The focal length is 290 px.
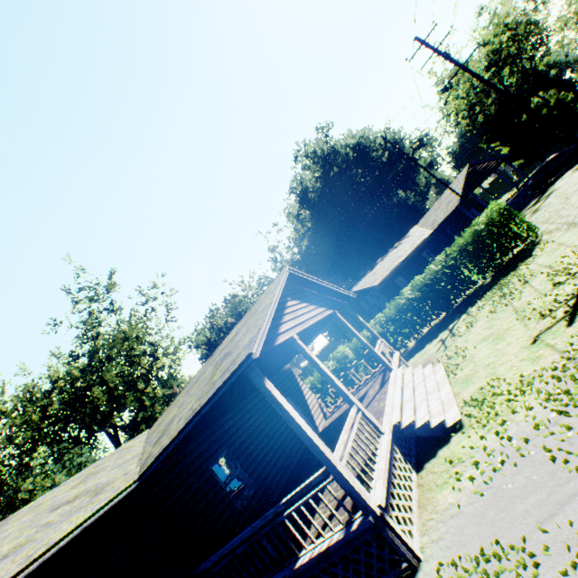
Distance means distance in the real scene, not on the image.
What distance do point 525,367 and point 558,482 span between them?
349 centimetres

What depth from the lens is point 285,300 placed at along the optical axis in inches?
388

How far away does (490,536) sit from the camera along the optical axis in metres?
4.28

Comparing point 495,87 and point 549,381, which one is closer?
point 549,381

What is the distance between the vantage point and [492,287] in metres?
14.0

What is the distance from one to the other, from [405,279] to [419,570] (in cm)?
2768

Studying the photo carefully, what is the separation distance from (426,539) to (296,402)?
9.76 m

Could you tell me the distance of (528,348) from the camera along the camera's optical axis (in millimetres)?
7496

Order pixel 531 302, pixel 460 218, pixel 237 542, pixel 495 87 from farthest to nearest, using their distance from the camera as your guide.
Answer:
pixel 460 218, pixel 495 87, pixel 531 302, pixel 237 542

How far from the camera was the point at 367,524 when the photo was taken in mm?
4988

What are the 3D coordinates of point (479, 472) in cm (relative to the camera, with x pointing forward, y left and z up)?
(536, -352, -341)

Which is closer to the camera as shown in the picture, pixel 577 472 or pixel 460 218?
pixel 577 472

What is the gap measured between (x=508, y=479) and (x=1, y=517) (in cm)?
8575

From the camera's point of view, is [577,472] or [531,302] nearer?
[577,472]

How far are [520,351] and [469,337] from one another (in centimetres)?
394

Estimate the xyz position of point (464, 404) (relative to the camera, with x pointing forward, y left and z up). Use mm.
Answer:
(7746, -4708, -3086)

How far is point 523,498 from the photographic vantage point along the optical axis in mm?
4352

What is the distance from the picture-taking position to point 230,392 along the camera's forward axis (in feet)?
24.2

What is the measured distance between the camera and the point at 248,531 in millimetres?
6148

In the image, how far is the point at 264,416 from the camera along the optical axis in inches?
486

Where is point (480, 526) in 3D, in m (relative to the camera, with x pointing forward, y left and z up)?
(4.54, -3.01, -3.73)

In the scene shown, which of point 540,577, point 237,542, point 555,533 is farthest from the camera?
point 237,542

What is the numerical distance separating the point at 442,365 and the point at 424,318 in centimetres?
659
